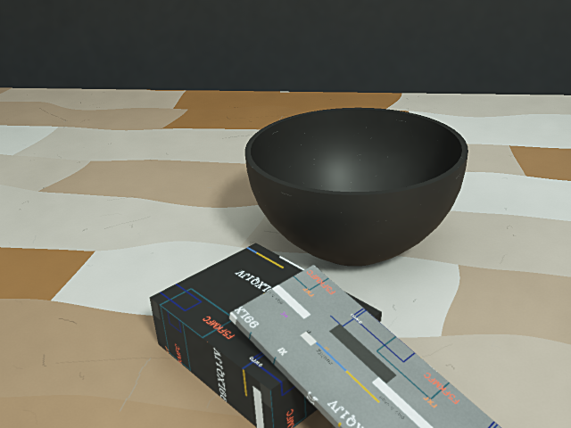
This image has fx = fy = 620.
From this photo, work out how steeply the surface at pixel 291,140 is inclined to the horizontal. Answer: 83°.
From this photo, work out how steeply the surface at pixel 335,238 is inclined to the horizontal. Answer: 69°.
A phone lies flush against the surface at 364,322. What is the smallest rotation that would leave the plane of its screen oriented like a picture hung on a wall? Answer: 74°.
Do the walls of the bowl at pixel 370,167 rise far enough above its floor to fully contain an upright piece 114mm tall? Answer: Nope.
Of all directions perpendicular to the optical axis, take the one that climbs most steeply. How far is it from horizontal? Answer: 61°.
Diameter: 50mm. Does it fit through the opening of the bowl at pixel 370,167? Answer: Yep.
